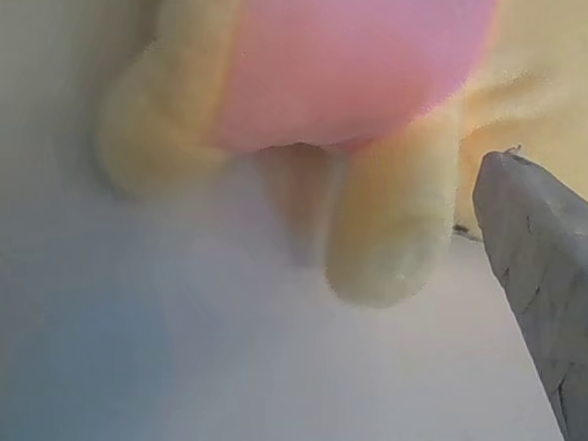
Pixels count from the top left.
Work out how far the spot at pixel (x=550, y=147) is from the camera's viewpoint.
Approx. 19.5cm.
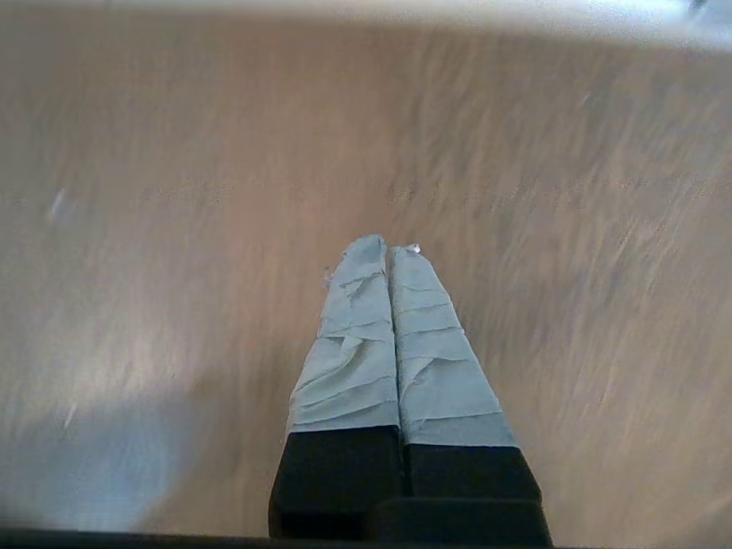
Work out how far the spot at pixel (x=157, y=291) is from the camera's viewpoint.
Approx. 32.7cm.
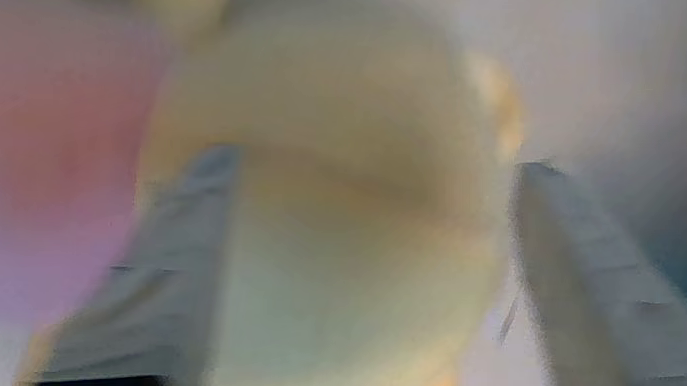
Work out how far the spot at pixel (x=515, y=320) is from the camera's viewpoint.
Approx. 24.3cm.
